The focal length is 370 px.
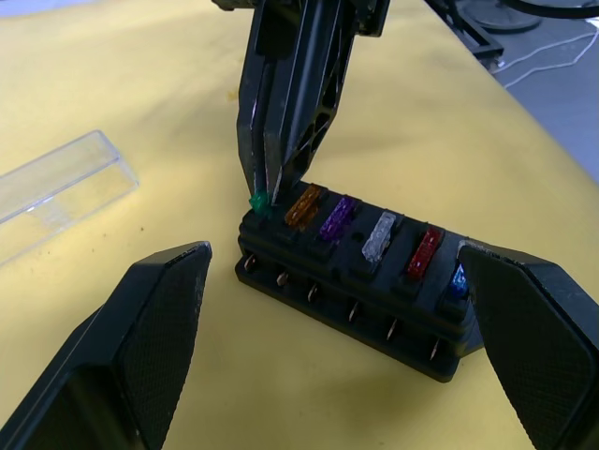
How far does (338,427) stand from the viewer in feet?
0.40

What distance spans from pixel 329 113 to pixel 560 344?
3.90 inches

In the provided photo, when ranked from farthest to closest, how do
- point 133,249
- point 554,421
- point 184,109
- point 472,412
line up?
point 184,109
point 133,249
point 472,412
point 554,421

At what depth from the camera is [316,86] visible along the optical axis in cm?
11.6

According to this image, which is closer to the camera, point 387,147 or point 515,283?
point 515,283

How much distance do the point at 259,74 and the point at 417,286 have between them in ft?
0.28

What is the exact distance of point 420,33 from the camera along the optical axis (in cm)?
29.1

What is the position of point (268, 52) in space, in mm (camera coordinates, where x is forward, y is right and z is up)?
(120, -10, 55)

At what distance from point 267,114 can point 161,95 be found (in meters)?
0.17

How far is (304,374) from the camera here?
13.4 centimetres

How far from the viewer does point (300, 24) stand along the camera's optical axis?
11.2cm

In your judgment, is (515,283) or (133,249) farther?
(133,249)

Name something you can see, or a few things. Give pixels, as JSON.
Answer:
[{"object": "clear cover", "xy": [58, 192]}]

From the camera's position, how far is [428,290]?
0.400 feet

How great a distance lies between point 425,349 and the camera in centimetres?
12.7

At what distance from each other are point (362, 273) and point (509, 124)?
0.495 ft

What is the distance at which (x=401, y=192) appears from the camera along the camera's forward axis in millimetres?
184

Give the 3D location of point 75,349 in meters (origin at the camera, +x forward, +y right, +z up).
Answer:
(0.059, -0.036, -0.020)
